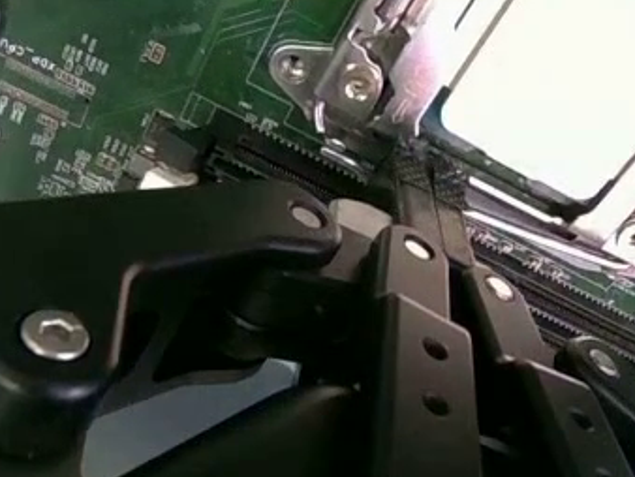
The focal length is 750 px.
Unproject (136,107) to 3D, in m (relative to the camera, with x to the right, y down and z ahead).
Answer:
(-0.038, -0.027, 0.158)

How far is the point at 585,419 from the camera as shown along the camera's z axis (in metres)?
0.092

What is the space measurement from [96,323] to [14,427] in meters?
0.013

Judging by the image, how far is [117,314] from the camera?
0.078m

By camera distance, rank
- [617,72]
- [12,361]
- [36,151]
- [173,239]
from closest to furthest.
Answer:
1. [12,361]
2. [173,239]
3. [617,72]
4. [36,151]

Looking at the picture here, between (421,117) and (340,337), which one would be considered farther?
(421,117)

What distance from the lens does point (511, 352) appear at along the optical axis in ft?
0.341

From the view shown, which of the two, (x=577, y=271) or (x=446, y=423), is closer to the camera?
(x=446, y=423)

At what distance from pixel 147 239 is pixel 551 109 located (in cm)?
8.7

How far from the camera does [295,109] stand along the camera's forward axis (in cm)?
15.5

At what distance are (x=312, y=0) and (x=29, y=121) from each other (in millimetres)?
66

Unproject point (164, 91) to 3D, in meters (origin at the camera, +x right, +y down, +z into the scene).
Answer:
(-0.031, -0.030, 0.155)

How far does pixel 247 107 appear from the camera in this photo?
6.12 inches

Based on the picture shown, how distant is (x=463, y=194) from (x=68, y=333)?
91 mm

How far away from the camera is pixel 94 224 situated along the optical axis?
8.9 centimetres

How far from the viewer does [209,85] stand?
154 mm

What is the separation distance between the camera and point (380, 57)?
0.468 feet
